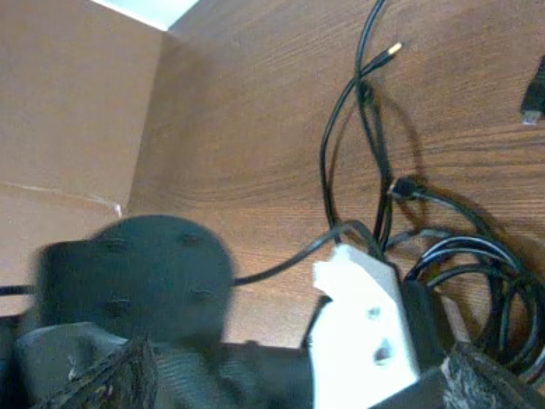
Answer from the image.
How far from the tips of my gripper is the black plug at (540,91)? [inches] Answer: 10.4
